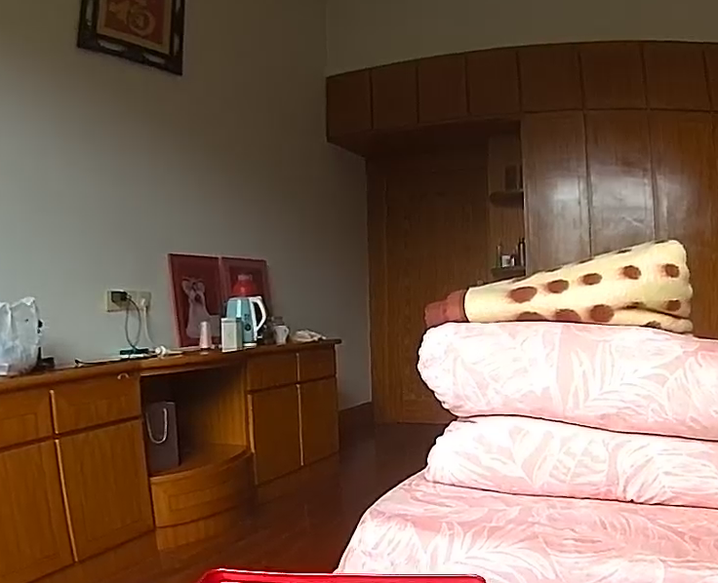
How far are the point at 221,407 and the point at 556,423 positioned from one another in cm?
179.0

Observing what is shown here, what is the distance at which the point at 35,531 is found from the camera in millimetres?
1508

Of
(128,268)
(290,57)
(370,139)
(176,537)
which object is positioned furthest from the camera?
(370,139)

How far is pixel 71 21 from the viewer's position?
2.277m

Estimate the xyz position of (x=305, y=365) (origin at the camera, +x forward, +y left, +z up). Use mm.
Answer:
(2959, 263, -362)

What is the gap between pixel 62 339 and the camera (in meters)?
2.205

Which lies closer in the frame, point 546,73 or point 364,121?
point 546,73

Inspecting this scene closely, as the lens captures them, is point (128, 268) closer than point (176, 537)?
No

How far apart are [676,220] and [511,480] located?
274.7 centimetres

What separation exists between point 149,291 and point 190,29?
4.842 feet

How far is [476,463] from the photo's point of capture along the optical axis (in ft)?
3.488

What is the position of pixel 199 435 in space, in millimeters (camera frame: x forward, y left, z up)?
(2510, 704, -606)

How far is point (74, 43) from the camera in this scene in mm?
2297

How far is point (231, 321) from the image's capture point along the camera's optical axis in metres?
2.613

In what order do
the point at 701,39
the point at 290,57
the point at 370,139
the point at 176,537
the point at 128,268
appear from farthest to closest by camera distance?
the point at 370,139 → the point at 290,57 → the point at 701,39 → the point at 128,268 → the point at 176,537

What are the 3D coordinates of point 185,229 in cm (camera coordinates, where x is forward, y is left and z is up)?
(293.0, 85.8, 33.8)

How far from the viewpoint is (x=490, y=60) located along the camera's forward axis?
370.6 centimetres

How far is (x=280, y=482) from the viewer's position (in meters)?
2.663

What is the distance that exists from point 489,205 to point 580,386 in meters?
3.120

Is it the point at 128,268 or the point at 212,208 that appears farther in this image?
the point at 212,208

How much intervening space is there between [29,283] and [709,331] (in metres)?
3.406

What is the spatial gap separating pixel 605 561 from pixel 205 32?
3240mm

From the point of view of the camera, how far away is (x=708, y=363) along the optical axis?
3.003 ft
